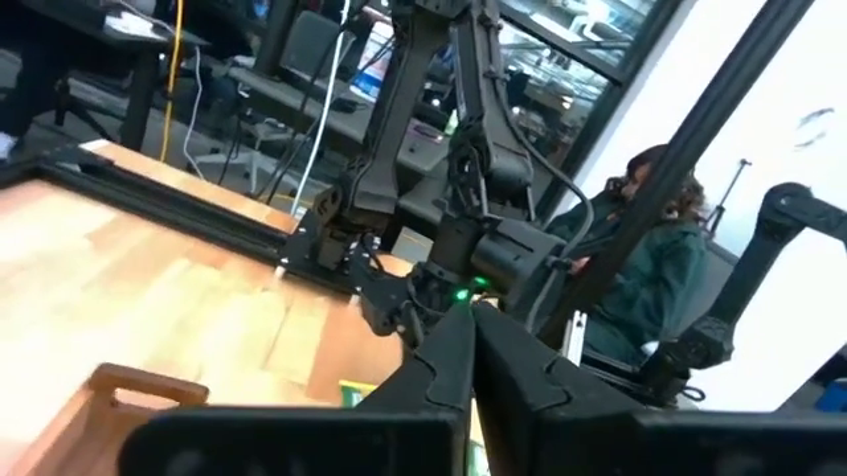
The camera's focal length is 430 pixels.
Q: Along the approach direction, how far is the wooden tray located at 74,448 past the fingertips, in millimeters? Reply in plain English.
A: Counting only the direction the gripper points, the wooden tray located at 74,448 is ahead of the jaw tips by 110 millimeters.
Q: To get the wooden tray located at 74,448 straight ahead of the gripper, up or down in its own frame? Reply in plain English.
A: In the end effector's frame, the vertical direction toward the wooden tray located at 74,448 is down.
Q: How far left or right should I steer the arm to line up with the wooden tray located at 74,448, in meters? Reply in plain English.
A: The lateral offset of the wooden tray located at 74,448 from the gripper fingertips is 0.23 meters to the left.
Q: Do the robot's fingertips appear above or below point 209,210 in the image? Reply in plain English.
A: The robot's fingertips appear below point 209,210 in the image.
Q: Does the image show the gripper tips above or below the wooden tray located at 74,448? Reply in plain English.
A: In the image, the gripper tips are above the wooden tray located at 74,448.
